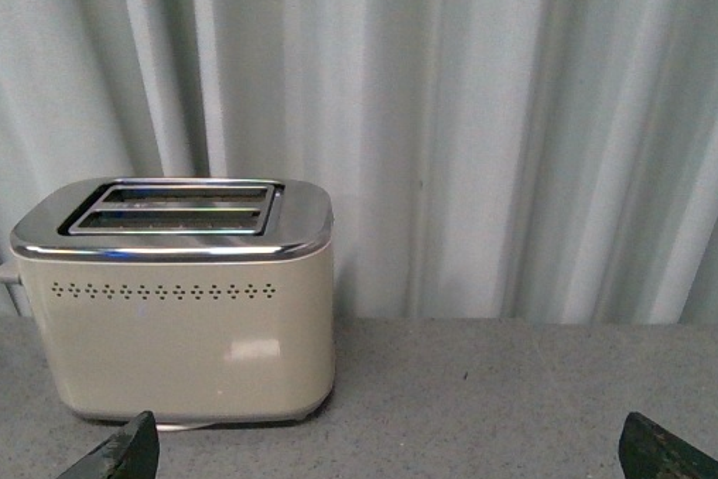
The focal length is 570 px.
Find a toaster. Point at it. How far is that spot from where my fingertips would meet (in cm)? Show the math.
Where the fingertips would meet: at (375, 427), depth ≈ 10.0 cm
Toaster: at (178, 298), depth ≈ 41.9 cm
Forward = object depth − fingertip depth = 41.9 − 10.0 = 31.9 cm
Right of the fingertips ≈ -12.1 cm
Down from the fingertips ≈ -2.4 cm
Straight-line distance = √(forward² + right² + down²) = √(31.9² + (-12.1)² + (-2.4)²) = 34.2 cm
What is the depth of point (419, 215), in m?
0.626
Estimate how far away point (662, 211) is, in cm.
60.9
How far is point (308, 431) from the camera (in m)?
0.495
